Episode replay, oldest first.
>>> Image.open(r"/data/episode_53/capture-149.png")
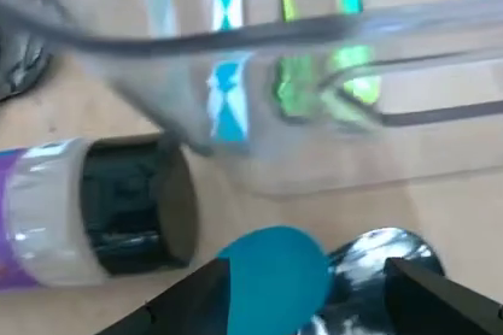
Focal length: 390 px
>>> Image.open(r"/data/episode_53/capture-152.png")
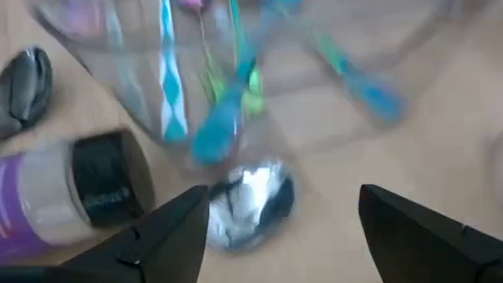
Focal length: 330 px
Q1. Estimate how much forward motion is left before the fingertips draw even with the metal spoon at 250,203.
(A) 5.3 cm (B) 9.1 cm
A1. (A) 5.3 cm

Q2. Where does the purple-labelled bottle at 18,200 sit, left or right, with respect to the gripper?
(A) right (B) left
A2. (B) left

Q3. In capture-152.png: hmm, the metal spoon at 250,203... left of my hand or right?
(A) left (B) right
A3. (A) left

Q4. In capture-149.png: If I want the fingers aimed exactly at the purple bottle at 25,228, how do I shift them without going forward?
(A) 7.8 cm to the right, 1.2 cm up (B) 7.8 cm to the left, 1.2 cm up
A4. (B) 7.8 cm to the left, 1.2 cm up

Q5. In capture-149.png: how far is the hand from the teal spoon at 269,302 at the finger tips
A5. 1.8 cm

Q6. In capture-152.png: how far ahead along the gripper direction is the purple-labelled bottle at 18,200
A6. 2.1 cm

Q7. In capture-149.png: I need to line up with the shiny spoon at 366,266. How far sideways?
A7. 2.0 cm to the right

